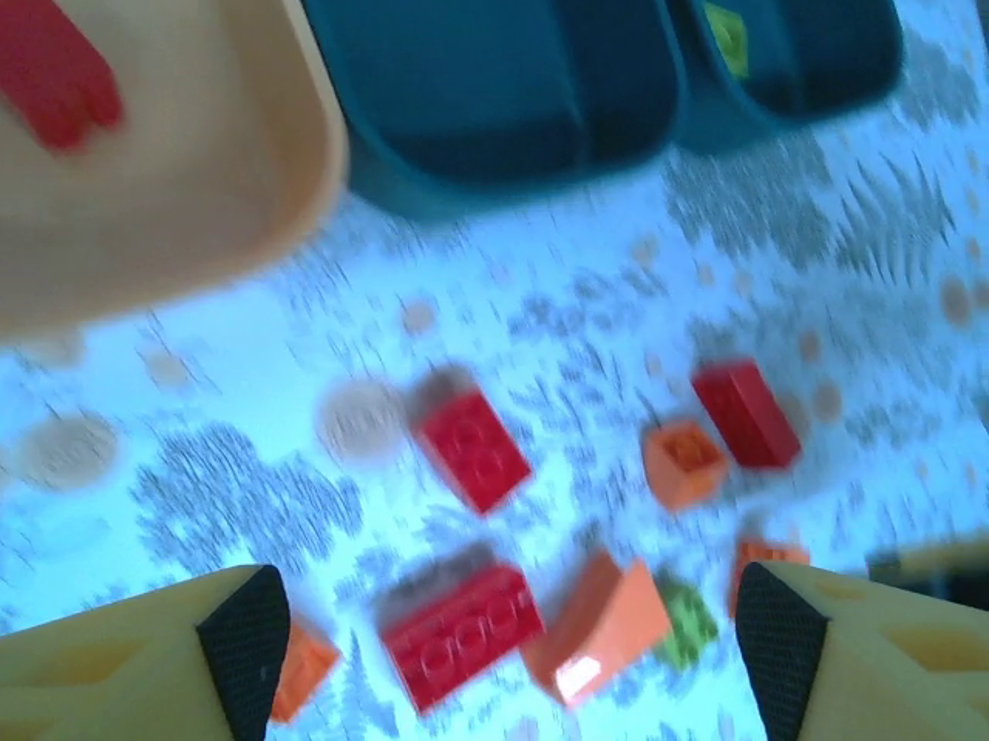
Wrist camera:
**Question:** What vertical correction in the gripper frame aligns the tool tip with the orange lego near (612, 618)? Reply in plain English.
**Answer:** For the arm to point straight at the orange lego near (612, 618), its up/down shift in the gripper's own frame is 14.2 centimetres down.

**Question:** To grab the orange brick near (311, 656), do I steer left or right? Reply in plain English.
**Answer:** My answer: left.

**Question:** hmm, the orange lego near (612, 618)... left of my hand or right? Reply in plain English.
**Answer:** Right, judging by the image.

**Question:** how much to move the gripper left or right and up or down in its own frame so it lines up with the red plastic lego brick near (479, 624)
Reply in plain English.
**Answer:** Move the gripper 1.1 centimetres left and 13.1 centimetres down.

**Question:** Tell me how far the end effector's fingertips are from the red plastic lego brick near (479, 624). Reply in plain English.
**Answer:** That's about 17.1 centimetres.

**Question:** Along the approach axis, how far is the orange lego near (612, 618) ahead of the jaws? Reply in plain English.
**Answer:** 12.2 centimetres from the fingertips.

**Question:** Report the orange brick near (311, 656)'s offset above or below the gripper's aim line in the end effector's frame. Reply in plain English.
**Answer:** Estimate: 12.4 centimetres down.

